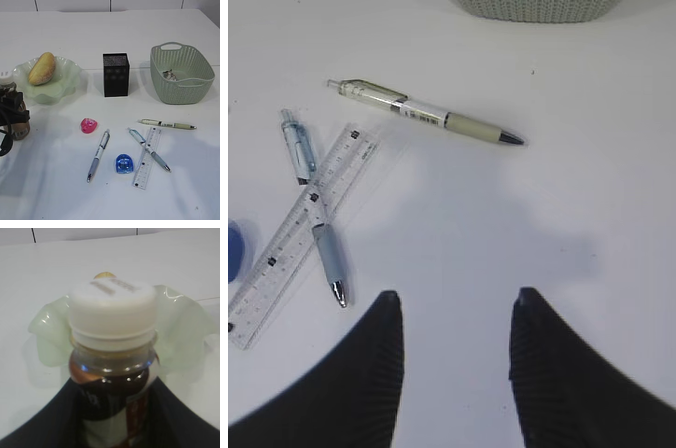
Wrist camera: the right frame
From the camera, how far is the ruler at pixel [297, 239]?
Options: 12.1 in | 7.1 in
12.1 in
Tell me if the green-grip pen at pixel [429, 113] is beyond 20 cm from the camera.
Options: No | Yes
Yes
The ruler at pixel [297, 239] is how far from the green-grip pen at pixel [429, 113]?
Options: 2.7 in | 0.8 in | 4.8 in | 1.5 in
4.8 in
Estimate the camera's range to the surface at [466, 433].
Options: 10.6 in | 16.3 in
10.6 in
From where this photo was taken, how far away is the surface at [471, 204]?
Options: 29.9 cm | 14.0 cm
29.9 cm
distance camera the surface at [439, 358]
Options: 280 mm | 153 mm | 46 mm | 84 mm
280 mm
